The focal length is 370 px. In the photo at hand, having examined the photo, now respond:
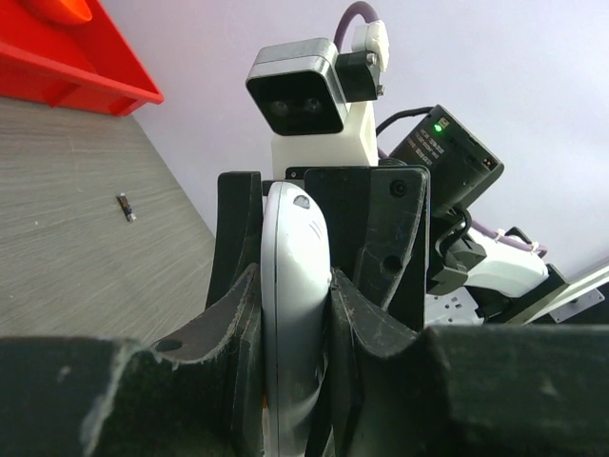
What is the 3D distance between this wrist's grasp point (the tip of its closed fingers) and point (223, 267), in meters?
0.047

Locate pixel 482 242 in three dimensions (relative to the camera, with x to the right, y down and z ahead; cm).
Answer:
(16.8, 1.1, 35.2)

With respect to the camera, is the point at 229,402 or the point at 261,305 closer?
the point at 229,402

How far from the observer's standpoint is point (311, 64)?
16.1 cm

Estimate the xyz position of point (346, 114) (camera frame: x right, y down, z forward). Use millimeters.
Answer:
(20, -57, 184)

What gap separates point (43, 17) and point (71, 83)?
0.221 m

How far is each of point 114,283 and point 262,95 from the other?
32.6cm

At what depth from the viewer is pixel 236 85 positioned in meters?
0.717

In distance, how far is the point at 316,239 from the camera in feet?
0.343

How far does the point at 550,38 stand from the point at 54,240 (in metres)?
0.830

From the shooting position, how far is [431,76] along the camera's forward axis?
691 mm

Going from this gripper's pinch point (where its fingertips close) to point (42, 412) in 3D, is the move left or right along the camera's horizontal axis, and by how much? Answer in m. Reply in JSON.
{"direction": "left", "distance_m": 0.018}

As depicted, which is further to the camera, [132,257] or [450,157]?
[132,257]

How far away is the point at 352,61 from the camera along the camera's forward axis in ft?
0.540

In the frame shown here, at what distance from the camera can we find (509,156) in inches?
27.88

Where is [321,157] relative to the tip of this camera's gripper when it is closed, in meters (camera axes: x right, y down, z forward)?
(0.012, -0.057, 0.048)

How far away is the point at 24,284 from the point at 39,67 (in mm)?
222

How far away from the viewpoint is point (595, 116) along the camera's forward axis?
683 millimetres

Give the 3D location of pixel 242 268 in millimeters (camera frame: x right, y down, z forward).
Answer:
(-30, 18, 175)

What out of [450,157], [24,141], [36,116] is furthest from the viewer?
[36,116]

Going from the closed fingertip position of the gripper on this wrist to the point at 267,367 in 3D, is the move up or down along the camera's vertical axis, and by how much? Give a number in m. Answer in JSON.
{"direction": "down", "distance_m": 0.020}

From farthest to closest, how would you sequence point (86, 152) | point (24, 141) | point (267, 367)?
1. point (86, 152)
2. point (24, 141)
3. point (267, 367)

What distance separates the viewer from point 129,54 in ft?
2.108

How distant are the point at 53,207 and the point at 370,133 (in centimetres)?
36.3

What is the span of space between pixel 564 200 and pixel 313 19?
1.938ft

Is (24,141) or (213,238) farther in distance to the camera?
(213,238)

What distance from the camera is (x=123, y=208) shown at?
506 mm
